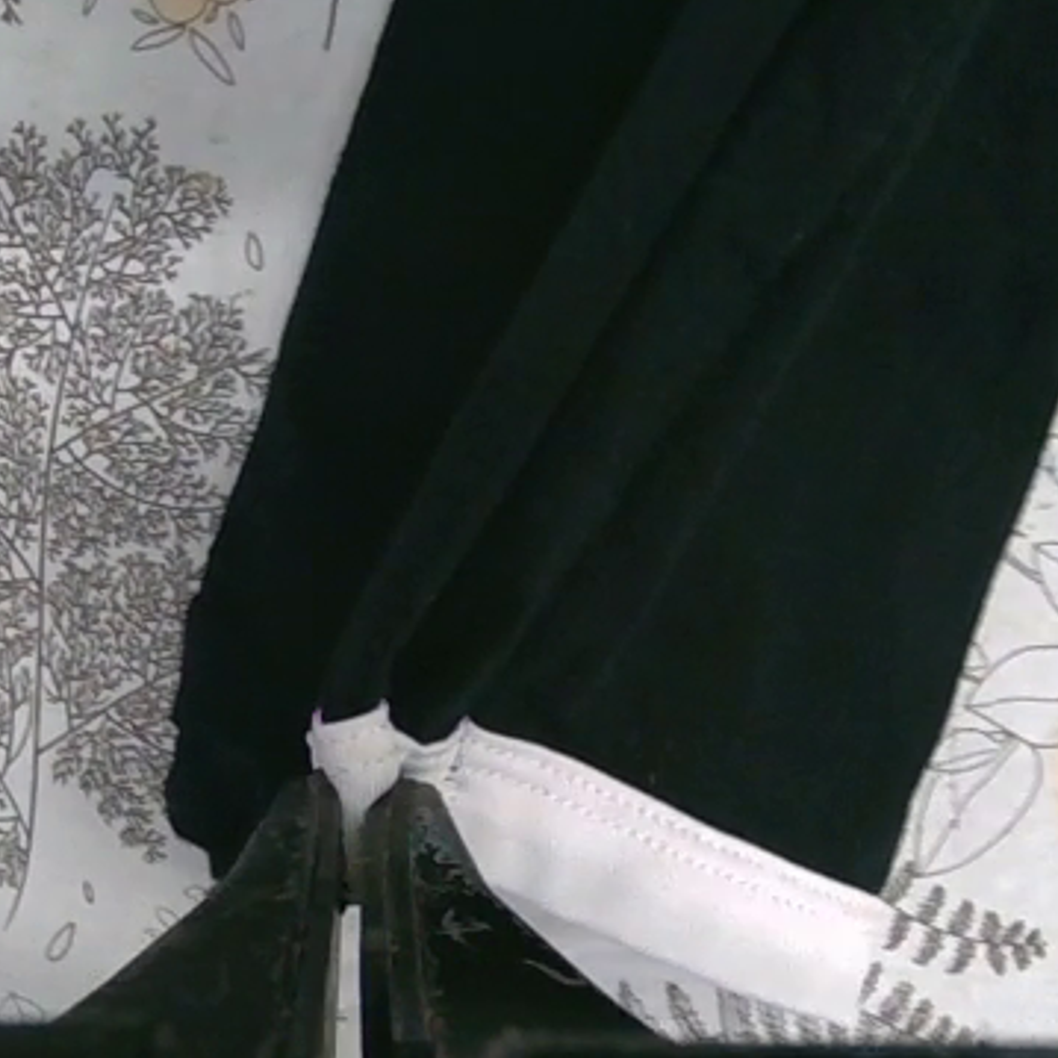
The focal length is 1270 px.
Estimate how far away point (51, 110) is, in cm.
20.1
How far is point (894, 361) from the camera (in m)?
0.183
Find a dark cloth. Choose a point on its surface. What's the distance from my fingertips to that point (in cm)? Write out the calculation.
Where the fingertips would meet: pixel (370, 813), depth ≈ 14.9 cm
Dark cloth: pixel (629, 490), depth ≈ 18.9 cm
Forward = object depth - fingertip depth = 18.9 - 14.9 = 4.0 cm
Right of the fingertips ≈ 3.8 cm
Down from the fingertips ≈ -4.3 cm
Total distance = sqrt(forward^2 + right^2 + down^2) = sqrt(4.0^2 + 3.8^2 + (-4.3)^2) = 7.0 cm
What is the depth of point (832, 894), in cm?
19.7
